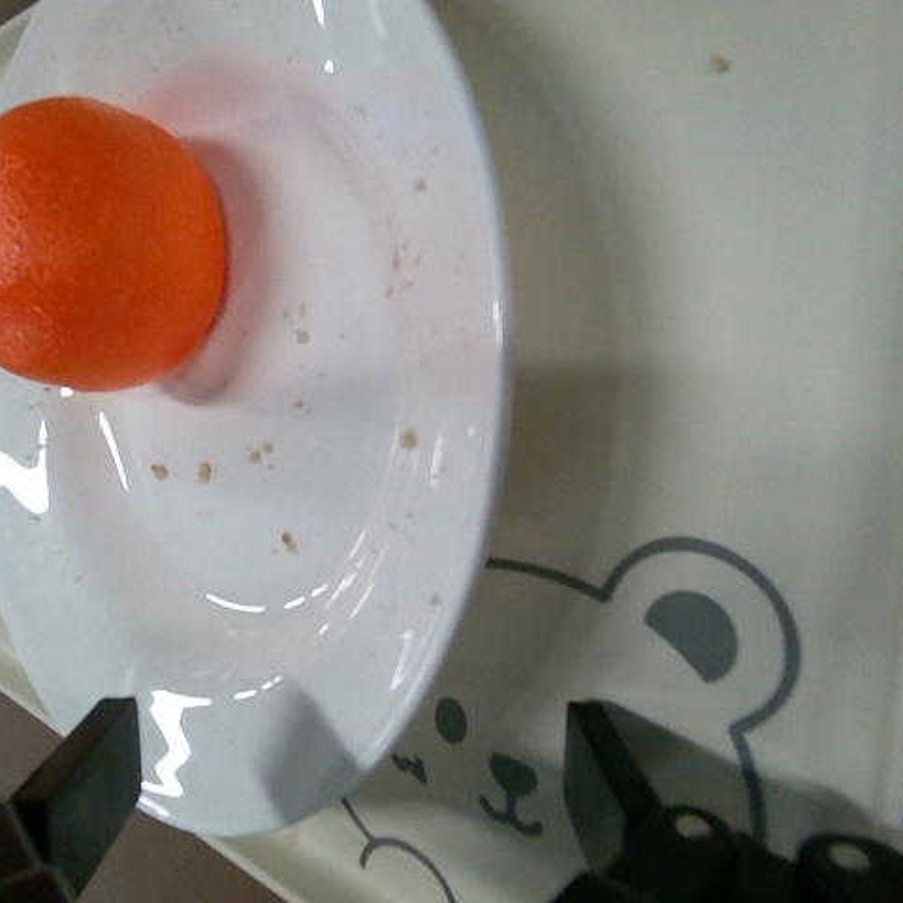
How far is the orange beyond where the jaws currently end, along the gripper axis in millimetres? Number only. 7
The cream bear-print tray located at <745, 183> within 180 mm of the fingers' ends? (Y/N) Y
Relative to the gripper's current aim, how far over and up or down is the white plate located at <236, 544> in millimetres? left 34, then up 33
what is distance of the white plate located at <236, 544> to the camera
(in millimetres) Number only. 190
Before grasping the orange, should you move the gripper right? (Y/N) N
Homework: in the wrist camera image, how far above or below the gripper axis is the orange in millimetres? up 106
